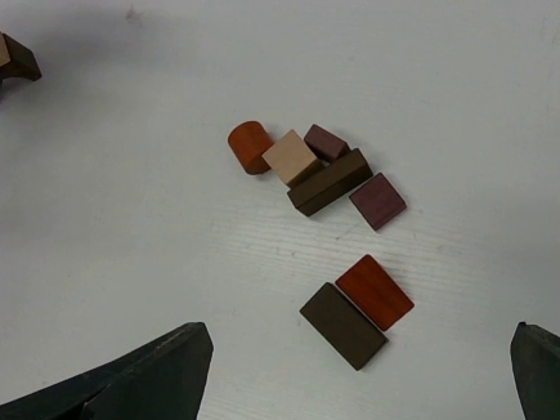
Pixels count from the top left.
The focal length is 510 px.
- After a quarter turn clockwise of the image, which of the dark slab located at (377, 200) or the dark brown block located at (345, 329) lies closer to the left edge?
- The dark brown block
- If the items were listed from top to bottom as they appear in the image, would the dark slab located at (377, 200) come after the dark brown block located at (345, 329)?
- No
